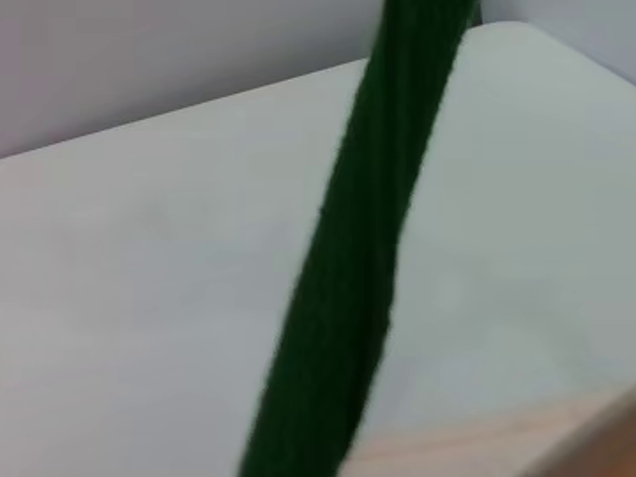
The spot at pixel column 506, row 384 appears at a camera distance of 17in.
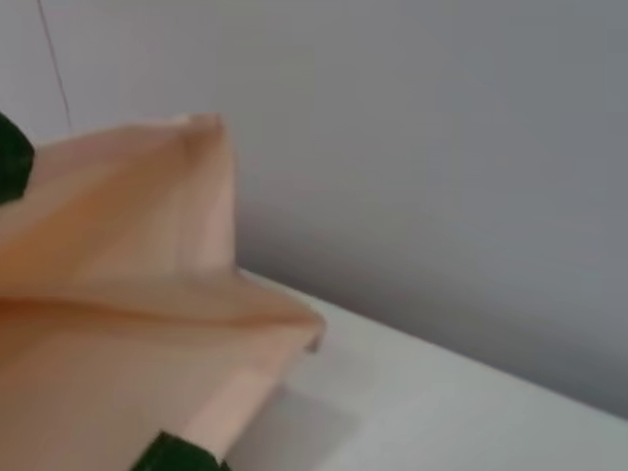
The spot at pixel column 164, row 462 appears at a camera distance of 13in.
